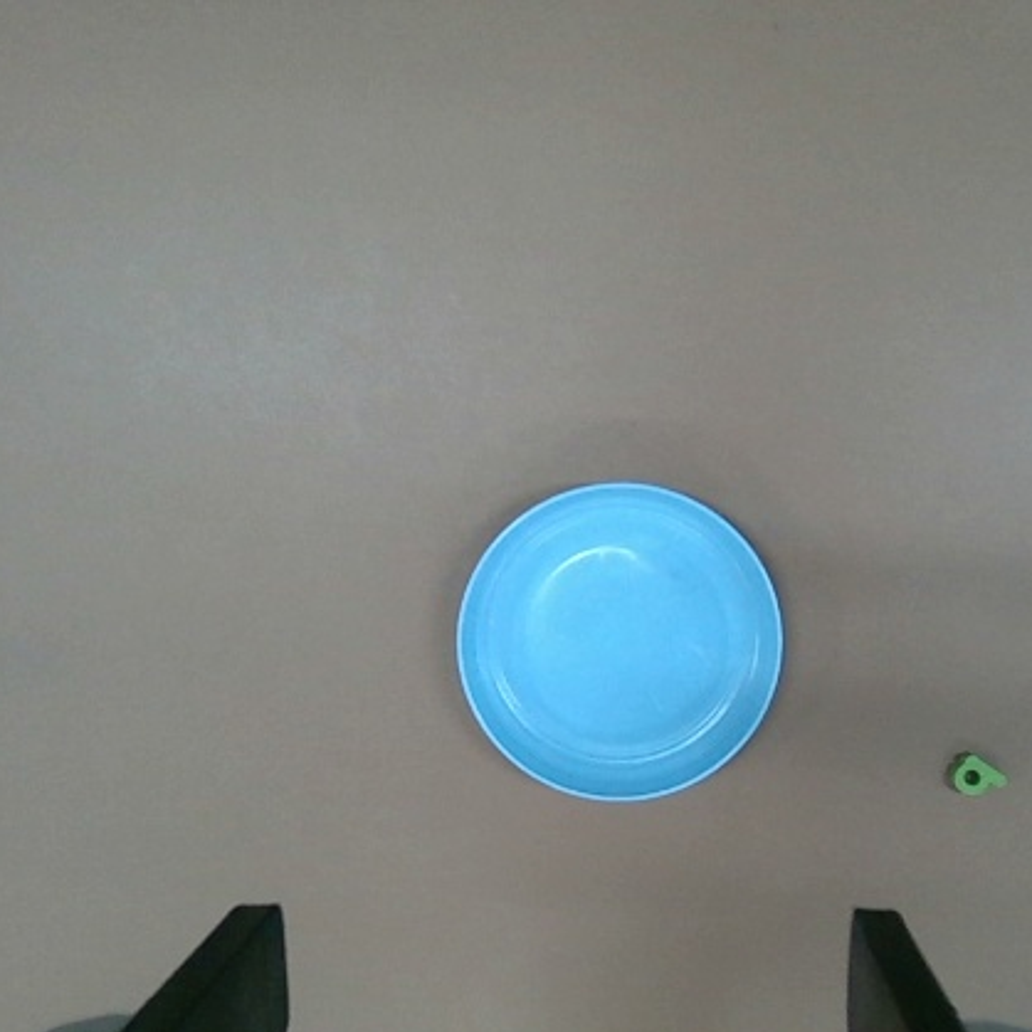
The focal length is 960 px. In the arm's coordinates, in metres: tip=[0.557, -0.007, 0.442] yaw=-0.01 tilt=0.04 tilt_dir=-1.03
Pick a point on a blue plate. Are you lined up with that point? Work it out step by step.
Blue plate: pixel (623, 635)
Where the gripper would land: (596, 614)
Offset right in the picture ≈ 0.017 m
Offset up in the picture ≈ -0.015 m
Picture right, in the arm's axes = (cos(yaw), sin(yaw)) = (cos(-0.01), sin(-0.01)) = (1.000, -0.010)
Picture up, in the arm's axes = (-sin(yaw), cos(yaw)) = (0.010, 1.000)
Move = offset right × picture right + offset up × picture up = 0.017 × (1.000, -0.010) + (-0.015) × (0.010, 1.000) = (0.017, -0.015) m
Goal = tip + move = (0.557, -0.007) + (0.017, -0.015) = (0.574, -0.022) m
Distance to move = √(0.017² + (-0.015)²) = 0.023 m
Lined up (within 0.02 m)? 0.023 ≥ 0.02, so no
